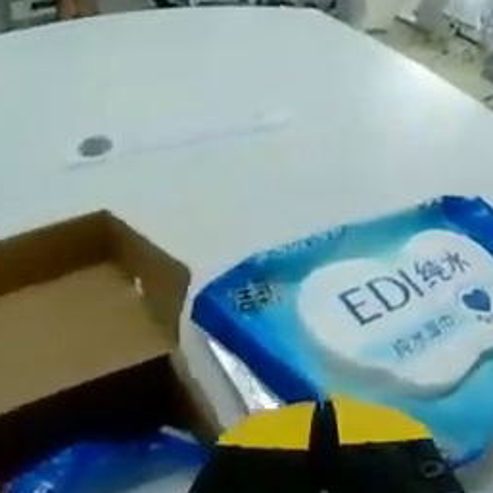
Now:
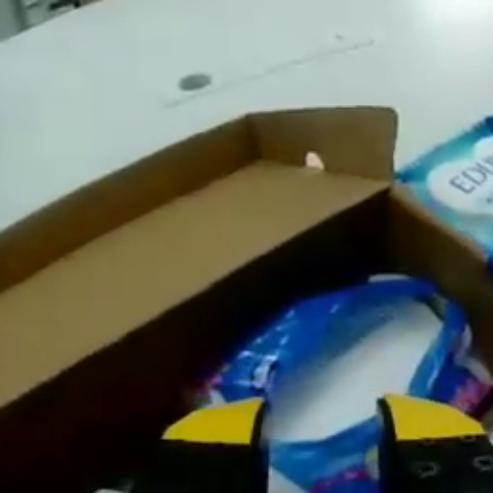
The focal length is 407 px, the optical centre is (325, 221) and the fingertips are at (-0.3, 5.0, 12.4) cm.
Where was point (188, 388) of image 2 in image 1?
out of view
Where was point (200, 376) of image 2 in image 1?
[3, 478]
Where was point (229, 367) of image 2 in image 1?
[17, 481]
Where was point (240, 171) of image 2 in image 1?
[88, 269]
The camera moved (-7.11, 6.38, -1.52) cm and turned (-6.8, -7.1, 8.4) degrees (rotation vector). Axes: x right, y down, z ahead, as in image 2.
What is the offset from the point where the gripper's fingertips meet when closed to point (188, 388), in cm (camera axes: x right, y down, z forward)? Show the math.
Match in image 1: out of view, so can't triangulate
Depth by eye ≈ 18.0 cm
Right of the camera ≈ -6.7 cm
Down from the camera ≈ 8.2 cm
From the fingertips = (right, down, depth) − fingertips = (-6.7, 8.2, 18.0) − (-0.3, 5.0, 12.4) = (-6.4, 3.2, 5.6) cm
Between the fingers? no
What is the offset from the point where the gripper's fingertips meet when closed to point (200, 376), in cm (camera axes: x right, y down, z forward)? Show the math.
Match in image 1: (3, 478)
Lens distortion: too large to triangulate
Depth by eye ≈ 17.9 cm
Right of the camera ≈ -6.0 cm
Down from the camera ≈ 7.5 cm
From the fingertips = (right, down, depth) − fingertips = (-6.0, 7.5, 17.9) − (-0.3, 5.0, 12.4) = (-5.7, 2.5, 5.5) cm
Between the fingers? no
